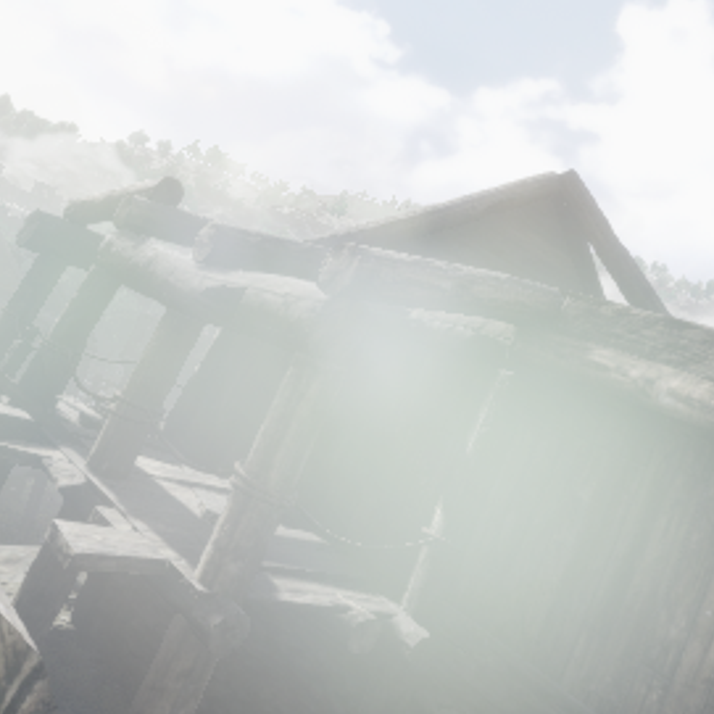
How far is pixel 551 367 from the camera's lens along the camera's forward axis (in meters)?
7.43

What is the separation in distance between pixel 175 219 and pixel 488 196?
5547mm

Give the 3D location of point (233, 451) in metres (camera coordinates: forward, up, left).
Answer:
(10.42, -1.08, 1.53)

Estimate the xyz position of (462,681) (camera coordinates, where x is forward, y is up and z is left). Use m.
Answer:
(7.28, -2.51, -0.81)

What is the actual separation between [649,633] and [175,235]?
21.6 feet

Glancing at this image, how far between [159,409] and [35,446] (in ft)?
4.21

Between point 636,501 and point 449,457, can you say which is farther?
point 449,457

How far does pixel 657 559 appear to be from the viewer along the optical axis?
6.46 meters

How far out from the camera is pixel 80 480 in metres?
7.74

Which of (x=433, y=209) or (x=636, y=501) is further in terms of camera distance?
(x=433, y=209)

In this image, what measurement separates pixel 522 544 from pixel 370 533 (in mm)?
1701

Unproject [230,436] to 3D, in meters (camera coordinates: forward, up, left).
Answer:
(10.56, -0.90, 1.58)

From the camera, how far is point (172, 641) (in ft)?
20.7

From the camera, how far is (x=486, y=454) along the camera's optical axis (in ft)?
25.1

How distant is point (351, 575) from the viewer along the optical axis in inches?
310

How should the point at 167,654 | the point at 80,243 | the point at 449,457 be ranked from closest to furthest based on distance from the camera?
the point at 167,654, the point at 449,457, the point at 80,243

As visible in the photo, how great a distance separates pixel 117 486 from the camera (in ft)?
25.9

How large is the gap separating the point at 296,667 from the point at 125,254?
4.55 meters

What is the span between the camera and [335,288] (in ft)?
20.6

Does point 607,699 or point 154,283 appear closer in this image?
point 607,699

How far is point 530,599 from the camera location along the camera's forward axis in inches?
276

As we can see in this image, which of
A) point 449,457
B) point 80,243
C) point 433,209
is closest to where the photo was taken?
point 449,457

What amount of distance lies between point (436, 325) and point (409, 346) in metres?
0.47
